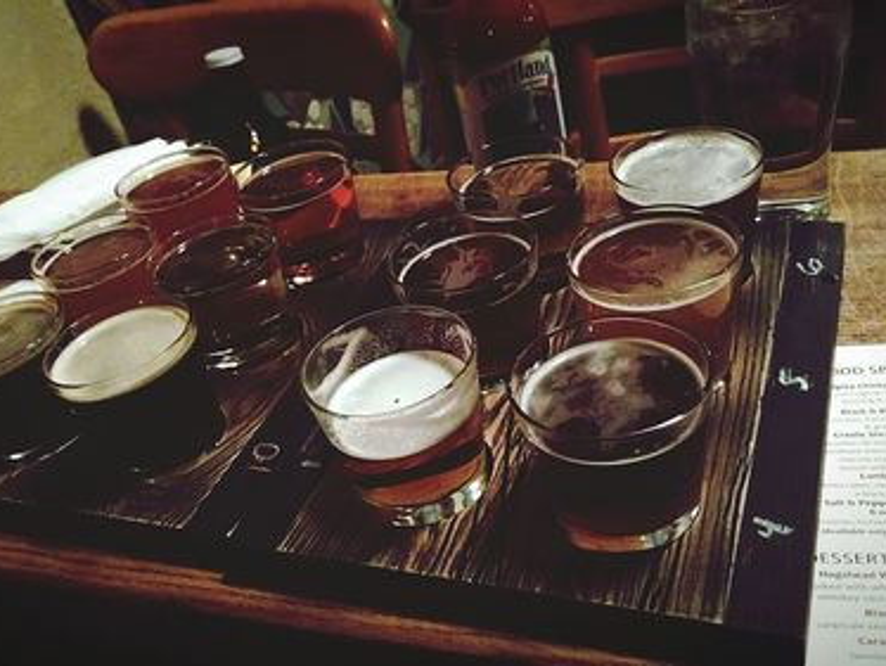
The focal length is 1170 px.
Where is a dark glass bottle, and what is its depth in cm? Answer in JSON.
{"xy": [235, 110], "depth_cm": 75.5}
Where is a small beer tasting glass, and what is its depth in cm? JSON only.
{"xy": [617, 430], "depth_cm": 39.9}
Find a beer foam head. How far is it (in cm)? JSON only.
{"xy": [610, 396], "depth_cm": 41.9}
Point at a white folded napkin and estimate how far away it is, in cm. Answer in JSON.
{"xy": [41, 209], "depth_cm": 76.0}
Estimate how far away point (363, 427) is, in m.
0.43
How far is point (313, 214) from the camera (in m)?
0.60
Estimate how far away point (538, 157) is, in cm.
58.1
